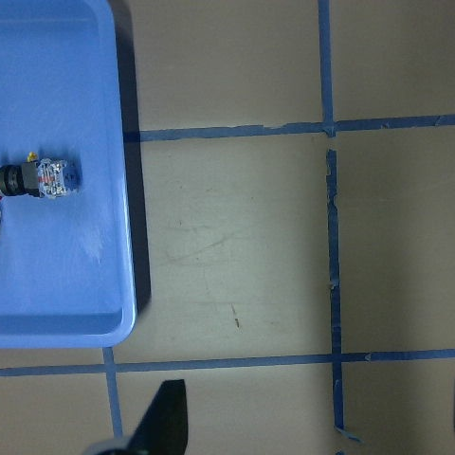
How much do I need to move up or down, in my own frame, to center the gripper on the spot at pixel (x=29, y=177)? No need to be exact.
Up 77mm.
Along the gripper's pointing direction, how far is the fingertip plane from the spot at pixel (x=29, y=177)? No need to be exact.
About 248mm.
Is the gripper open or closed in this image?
The gripper's state cannot be determined with certainty, as too little of it is visible.
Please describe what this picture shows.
The picture shows a beige surface marked with lines of blue tape, a blue tray at the left holding a small black and multicoloured object, and a dark gripper part at the bottom edge.
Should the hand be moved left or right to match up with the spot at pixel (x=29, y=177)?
Left.
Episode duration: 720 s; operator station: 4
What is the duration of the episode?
The duration of the episode is 720 s.
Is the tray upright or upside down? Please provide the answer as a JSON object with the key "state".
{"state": "upright"}
